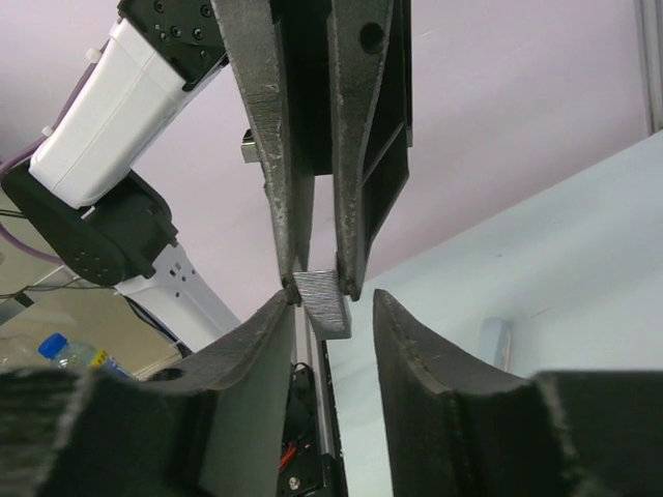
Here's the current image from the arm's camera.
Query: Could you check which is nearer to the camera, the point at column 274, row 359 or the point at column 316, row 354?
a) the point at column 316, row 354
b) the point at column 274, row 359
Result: b)
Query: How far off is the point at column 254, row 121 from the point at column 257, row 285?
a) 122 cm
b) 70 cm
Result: b)
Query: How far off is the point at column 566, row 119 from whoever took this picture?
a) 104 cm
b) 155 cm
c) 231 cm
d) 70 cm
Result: d)
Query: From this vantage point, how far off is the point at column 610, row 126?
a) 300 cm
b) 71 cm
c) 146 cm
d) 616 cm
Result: b)
